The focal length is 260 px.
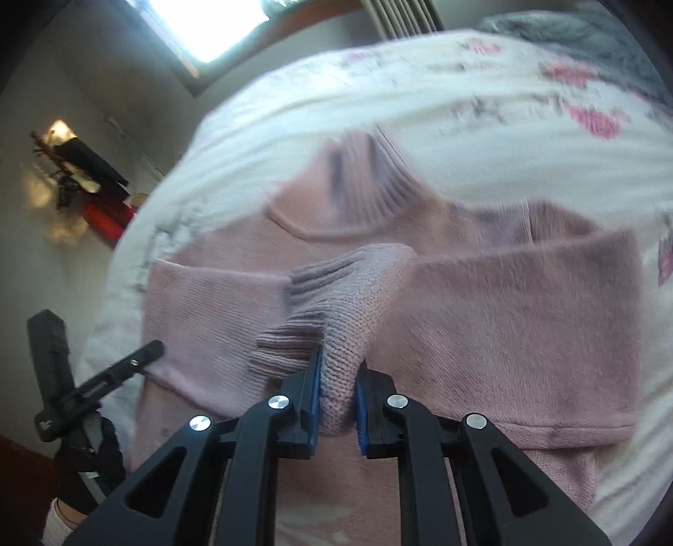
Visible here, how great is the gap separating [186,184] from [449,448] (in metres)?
0.57

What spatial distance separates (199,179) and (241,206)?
0.692ft

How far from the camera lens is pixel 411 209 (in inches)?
8.08

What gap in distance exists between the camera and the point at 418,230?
20.4 centimetres

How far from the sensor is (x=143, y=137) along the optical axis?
155.6 centimetres

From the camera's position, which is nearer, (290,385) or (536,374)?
(290,385)

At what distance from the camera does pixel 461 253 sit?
0.18 metres

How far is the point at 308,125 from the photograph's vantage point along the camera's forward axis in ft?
1.18

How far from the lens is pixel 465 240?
0.595 feet

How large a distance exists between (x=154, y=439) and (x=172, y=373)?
86mm

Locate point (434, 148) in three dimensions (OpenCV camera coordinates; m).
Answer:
(0.110, -0.154, 0.244)

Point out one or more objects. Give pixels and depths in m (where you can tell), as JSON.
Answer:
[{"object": "window", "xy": [210, 25]}, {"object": "collar", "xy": [361, 189], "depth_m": 0.238}]

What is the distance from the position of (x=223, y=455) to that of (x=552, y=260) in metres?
0.21

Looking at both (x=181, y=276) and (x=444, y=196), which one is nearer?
(x=444, y=196)

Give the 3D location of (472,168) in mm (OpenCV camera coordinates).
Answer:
(134, -115, 208)

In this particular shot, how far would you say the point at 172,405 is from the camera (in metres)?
0.21

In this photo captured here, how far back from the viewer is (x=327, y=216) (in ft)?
0.82

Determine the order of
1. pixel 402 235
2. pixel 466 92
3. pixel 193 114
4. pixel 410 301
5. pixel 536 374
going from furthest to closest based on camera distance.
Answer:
pixel 193 114 → pixel 466 92 → pixel 402 235 → pixel 410 301 → pixel 536 374
